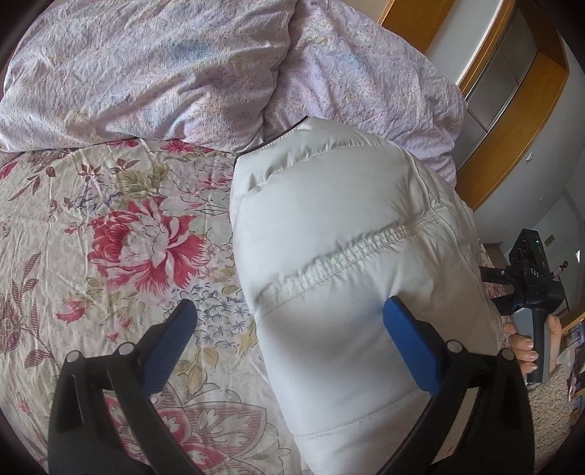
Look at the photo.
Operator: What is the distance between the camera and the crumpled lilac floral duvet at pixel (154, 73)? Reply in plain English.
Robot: Looking through the camera, the crumpled lilac floral duvet at pixel (154, 73) is about 201 mm away.
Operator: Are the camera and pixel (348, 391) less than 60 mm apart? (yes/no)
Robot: no
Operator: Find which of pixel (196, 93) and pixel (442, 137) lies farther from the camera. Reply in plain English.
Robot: In terms of distance to the camera, between pixel (196, 93) and pixel (442, 137) the larger belongs to pixel (442, 137).
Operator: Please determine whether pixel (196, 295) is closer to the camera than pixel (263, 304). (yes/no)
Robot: no
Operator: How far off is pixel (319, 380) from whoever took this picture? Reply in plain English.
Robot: As far as I can tell, pixel (319, 380) is 96 mm from the camera.
